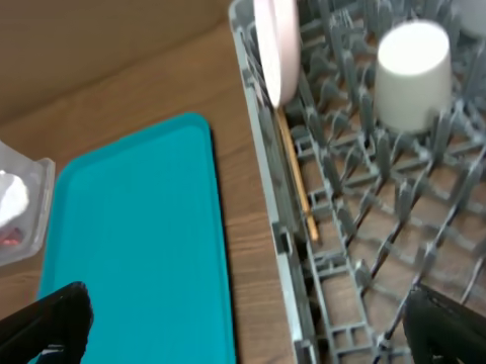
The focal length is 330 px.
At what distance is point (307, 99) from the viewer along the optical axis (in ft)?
1.245

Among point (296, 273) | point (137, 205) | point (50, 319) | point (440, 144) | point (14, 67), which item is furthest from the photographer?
point (14, 67)

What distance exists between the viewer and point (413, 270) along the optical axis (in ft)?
1.022

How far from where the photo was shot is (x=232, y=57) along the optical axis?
54.2 centimetres

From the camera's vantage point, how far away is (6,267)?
554 millimetres

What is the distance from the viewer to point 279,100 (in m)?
0.358

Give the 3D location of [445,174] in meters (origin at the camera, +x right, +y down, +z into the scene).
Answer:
(0.211, -0.008, 0.338)

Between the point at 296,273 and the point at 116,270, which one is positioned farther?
the point at 116,270

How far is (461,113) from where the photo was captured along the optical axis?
1.125 feet

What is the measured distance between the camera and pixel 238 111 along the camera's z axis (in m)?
0.488

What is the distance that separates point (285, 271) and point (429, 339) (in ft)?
0.613

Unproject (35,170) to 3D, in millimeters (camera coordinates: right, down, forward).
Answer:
(-379, -21, 601)

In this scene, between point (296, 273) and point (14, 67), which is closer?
point (296, 273)

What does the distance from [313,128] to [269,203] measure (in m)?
0.103

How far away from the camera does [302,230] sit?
1.119ft

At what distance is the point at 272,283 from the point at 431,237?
16.8cm

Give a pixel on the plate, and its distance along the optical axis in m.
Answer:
(277, 40), 0.305 m

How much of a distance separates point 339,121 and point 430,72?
4.76 inches
